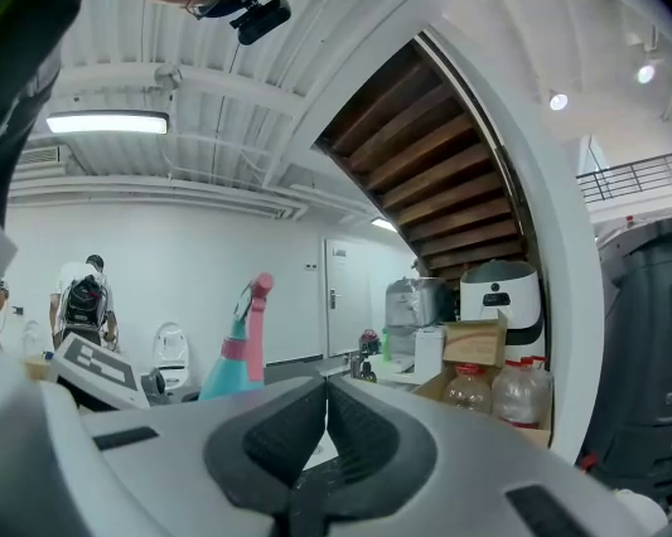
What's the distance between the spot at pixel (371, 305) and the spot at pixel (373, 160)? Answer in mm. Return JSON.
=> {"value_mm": 2533}
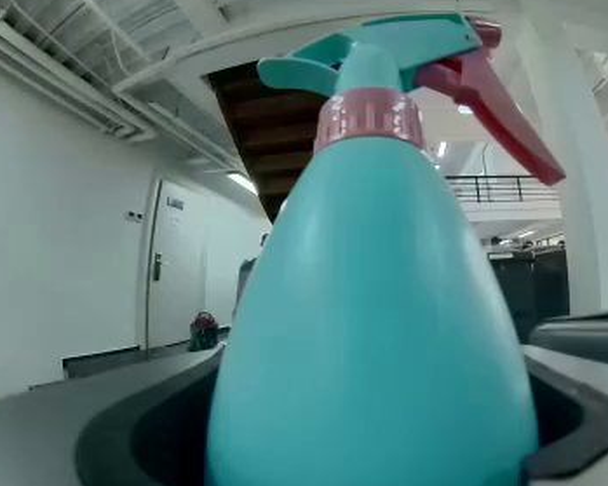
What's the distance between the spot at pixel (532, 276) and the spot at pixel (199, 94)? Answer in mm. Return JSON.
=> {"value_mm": 2696}
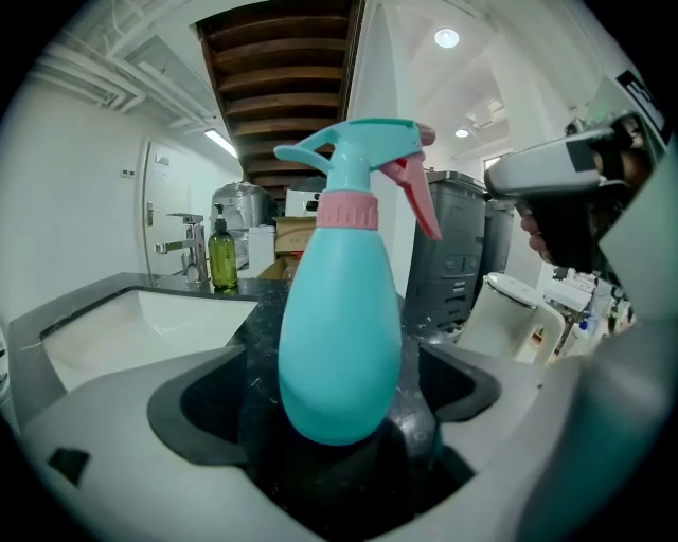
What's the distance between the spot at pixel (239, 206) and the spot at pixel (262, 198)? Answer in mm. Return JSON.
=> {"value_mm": 225}
